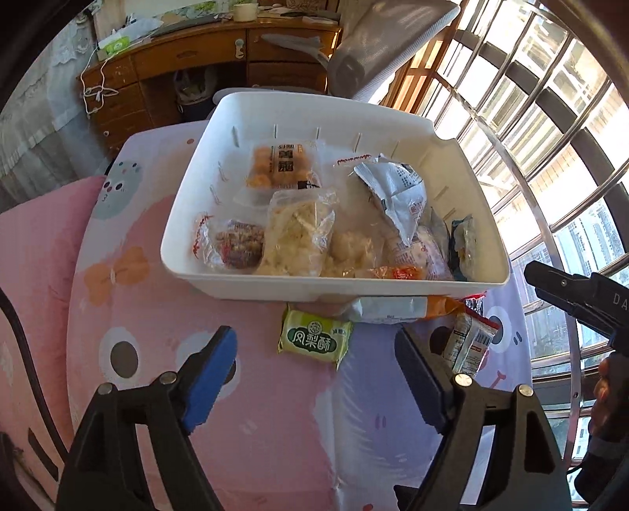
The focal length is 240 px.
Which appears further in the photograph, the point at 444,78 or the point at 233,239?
the point at 444,78

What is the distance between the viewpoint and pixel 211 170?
0.766ft

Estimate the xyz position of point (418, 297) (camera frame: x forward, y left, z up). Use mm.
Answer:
(204, -96, -28)

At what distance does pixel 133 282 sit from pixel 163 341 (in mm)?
80

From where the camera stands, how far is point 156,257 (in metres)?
0.236

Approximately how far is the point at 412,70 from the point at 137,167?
0.776m

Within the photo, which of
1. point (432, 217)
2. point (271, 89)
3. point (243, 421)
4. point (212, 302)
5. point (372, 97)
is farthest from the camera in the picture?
point (271, 89)

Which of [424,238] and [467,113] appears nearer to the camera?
[424,238]

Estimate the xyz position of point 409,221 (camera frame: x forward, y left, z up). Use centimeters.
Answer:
(22.7, -9.7, 4.6)

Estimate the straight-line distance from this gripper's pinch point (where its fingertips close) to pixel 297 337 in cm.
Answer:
8.4

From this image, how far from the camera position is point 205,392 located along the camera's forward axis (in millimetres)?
72

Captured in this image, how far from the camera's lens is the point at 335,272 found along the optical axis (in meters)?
0.224

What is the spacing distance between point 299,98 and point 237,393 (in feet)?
1.110

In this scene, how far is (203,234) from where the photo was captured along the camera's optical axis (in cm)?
21.3

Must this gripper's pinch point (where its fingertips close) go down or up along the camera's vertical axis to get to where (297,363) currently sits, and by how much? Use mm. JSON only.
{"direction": "down", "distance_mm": 57}

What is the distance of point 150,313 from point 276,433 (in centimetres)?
17.6

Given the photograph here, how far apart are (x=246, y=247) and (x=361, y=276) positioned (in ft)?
0.359

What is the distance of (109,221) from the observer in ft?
0.798

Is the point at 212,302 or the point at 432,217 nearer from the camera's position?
the point at 212,302

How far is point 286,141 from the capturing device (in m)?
0.273

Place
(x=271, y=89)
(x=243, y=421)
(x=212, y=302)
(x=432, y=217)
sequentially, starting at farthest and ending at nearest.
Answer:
(x=271, y=89)
(x=432, y=217)
(x=212, y=302)
(x=243, y=421)

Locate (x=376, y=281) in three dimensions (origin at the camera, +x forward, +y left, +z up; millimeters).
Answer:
(162, -43, -10)

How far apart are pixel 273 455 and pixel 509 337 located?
0.339 m

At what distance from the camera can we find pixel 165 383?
65mm

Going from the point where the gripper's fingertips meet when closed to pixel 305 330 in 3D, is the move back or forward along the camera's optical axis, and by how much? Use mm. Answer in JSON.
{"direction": "forward", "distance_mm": 82}

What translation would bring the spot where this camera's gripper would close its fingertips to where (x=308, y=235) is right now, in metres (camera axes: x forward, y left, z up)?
(0.068, 0.004, 0.061)

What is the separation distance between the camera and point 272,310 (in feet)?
0.762
